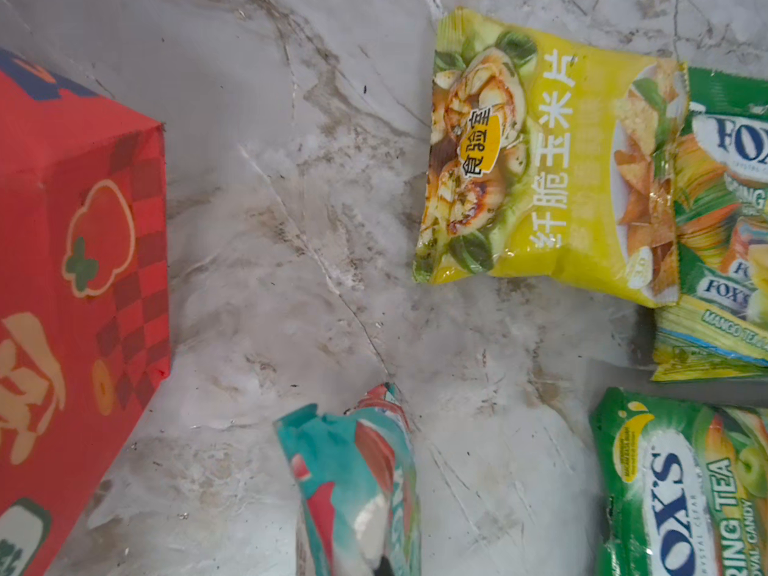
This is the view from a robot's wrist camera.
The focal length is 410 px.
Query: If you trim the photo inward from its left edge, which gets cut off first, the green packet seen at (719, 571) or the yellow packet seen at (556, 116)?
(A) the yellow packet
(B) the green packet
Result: (A) the yellow packet
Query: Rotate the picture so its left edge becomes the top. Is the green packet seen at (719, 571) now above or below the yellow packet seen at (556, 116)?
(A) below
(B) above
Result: (A) below
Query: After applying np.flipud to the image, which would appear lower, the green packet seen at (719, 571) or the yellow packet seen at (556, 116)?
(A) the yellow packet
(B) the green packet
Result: (A) the yellow packet
